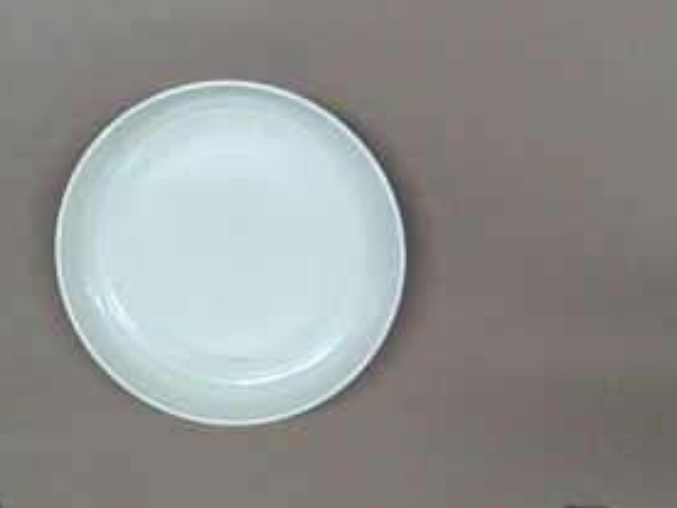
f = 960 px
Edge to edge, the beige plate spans 202 mm.
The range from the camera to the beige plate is 560 mm.
